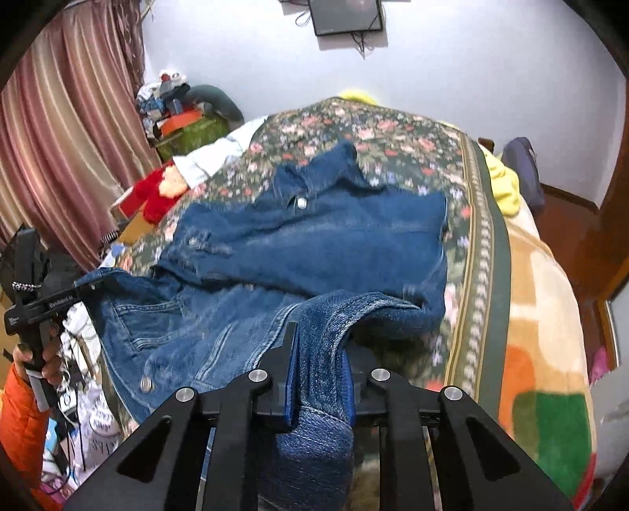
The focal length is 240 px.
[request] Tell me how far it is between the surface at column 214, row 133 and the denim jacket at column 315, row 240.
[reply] About 1686mm.
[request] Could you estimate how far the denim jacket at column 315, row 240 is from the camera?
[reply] About 310mm.
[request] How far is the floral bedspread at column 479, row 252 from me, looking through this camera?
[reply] About 265mm.
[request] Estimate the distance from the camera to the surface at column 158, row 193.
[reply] About 609mm.
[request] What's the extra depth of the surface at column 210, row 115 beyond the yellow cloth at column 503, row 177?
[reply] About 1000mm.
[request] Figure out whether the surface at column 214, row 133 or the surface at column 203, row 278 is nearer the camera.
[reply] The surface at column 203, row 278.
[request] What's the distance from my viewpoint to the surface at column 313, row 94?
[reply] About 1305mm.
